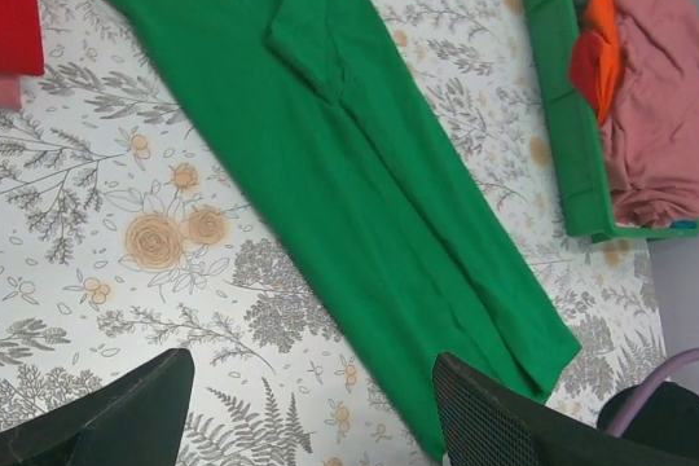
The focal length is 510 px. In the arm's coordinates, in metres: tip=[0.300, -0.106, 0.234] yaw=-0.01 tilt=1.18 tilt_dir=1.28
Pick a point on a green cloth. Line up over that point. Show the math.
Green cloth: at (290, 78)
Going straight down, the gripper lands at: (125, 387)
Offset right in the image ≈ 0.108 m
Offset up in the image ≈ 0.258 m
Image right, in the arm's axes = (cos(yaw), sin(yaw)) = (cos(-0.01), sin(-0.01)) = (1.000, -0.010)
Image up, in the arm's axes = (-sin(yaw), cos(yaw)) = (0.010, 1.000)
Move = offset right × image right + offset up × image up = 0.108 × (1.000, -0.010) + 0.258 × (0.010, 1.000) = (0.111, 0.257) m
Target = tip + move = (0.300, -0.106) + (0.111, 0.257) = (0.411, 0.151) m
Length of the move = √(0.111² + 0.257²) = 0.280 m
Lined up to begin with (within 0.02 m)? 0.280 ≥ 0.02, so no
